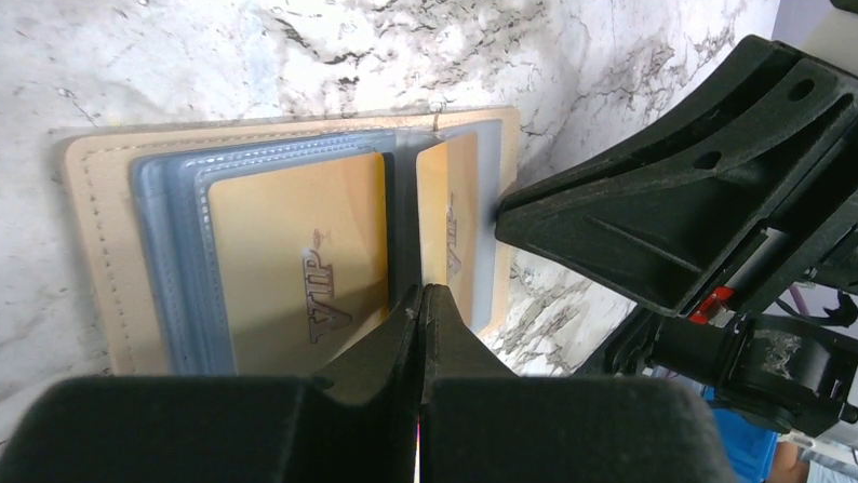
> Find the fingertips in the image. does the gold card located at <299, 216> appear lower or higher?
higher
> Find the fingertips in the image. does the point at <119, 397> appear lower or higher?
lower
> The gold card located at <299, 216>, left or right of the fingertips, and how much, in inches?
left: 1.3 inches
